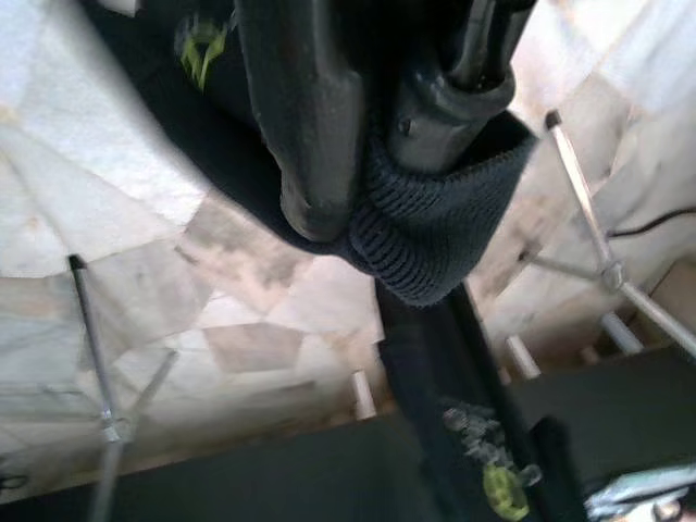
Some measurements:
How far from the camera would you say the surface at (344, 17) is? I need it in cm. 6.5 centimetres
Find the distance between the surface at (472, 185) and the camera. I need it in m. 0.073 metres
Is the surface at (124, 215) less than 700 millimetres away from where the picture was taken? no
